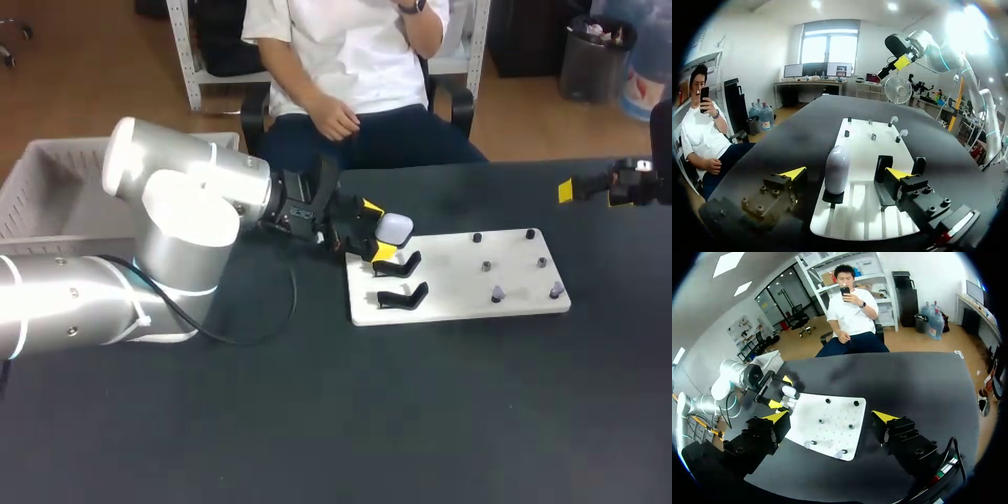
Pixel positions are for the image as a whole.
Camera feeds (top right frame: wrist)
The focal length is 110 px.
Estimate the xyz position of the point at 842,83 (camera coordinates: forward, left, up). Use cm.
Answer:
(197.1, 3.9, 85.7)

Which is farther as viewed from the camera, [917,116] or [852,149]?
[917,116]

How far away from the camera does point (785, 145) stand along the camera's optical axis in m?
0.205

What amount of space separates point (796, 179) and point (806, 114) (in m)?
0.297

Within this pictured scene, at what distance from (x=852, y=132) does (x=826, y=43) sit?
3084 millimetres

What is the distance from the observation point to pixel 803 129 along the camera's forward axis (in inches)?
10.48

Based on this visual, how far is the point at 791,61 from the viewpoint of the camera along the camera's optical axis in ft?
7.955

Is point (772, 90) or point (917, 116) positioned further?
point (772, 90)

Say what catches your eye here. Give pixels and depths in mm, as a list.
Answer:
- stand (833, 197): 94 mm
- case (837, 163): 94 mm

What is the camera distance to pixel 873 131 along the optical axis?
0.273 meters

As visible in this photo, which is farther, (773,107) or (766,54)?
(773,107)

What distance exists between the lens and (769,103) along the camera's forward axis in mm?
2166

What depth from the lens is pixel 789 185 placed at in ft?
0.244

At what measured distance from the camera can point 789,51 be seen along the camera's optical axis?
227.2 cm

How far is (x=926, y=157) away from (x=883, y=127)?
14.9cm

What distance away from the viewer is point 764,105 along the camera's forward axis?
1.458 meters

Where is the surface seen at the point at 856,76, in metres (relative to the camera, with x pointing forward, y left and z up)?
(2.484, -0.283, 1.274)

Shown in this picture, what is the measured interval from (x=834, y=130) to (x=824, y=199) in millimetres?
195
